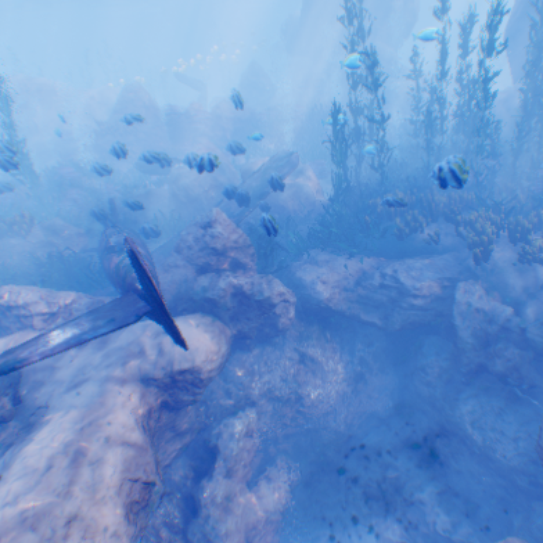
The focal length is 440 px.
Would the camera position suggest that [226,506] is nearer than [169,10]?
Yes

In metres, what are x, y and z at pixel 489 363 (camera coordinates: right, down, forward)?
(5.57, 2.33, 10.76)

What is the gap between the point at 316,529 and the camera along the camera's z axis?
47.2ft

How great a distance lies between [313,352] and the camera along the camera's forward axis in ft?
40.4

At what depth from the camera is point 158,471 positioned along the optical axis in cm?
774

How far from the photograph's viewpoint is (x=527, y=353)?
33.6 feet

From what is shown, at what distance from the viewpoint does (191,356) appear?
358 inches

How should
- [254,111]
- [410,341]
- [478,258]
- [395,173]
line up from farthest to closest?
[254,111]
[395,173]
[410,341]
[478,258]

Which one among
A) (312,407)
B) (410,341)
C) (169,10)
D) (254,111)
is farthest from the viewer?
(169,10)

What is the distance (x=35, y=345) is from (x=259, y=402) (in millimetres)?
5538

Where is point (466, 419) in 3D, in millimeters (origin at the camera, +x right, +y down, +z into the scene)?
(5205, 3906, 11382)

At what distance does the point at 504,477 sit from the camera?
35.6 ft

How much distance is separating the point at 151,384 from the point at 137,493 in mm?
2245

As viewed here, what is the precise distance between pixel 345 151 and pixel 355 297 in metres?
5.10

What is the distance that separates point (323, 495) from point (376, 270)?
7.12 meters

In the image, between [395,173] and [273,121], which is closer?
[395,173]

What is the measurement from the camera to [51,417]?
26.4ft

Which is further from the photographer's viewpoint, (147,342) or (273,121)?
(273,121)

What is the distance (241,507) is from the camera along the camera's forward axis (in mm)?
10102

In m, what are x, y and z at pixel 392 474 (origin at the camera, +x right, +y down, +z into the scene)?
(3.69, 6.05, 13.15)

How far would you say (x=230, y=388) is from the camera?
11316 mm

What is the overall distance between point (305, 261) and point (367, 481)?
6878mm

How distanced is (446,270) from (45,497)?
32.7 ft
